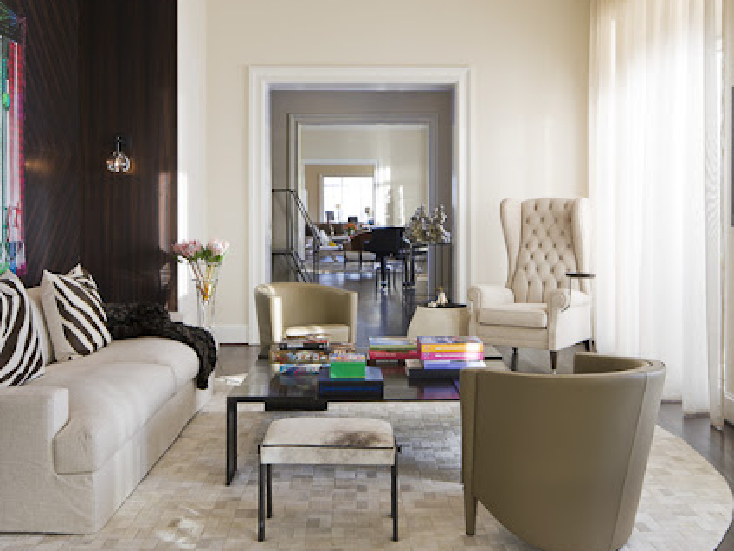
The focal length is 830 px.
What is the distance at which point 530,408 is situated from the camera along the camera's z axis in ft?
8.50

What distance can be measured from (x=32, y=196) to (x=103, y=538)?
2.80 m

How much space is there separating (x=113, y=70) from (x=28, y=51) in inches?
41.2

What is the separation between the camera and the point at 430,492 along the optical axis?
3321 millimetres

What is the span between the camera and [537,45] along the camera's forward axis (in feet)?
23.3

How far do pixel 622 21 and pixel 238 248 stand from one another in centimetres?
358

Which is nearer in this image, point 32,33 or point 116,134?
point 32,33

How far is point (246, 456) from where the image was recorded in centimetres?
383

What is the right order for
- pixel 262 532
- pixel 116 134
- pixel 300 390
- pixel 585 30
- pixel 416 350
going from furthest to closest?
1. pixel 585 30
2. pixel 116 134
3. pixel 416 350
4. pixel 300 390
5. pixel 262 532

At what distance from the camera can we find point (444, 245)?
9.08 meters

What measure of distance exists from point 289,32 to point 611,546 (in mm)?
5514

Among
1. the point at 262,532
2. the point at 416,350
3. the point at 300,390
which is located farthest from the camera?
the point at 416,350

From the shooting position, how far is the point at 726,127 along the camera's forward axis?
4.37m

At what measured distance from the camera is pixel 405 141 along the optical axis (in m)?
16.5

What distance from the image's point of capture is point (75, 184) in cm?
585

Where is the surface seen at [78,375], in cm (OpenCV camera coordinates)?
(-127, 44, 369)

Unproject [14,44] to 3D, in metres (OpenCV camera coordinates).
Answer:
(-1.99, -1.31, 4.76)

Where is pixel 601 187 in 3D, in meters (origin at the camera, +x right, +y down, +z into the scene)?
(1.90, -0.71, 6.70)

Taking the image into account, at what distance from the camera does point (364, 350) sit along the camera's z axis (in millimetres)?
4632

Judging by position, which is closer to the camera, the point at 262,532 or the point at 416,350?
the point at 262,532

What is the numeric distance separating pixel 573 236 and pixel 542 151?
1.16 m

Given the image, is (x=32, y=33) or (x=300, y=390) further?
(x=32, y=33)

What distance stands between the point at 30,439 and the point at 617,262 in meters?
4.68
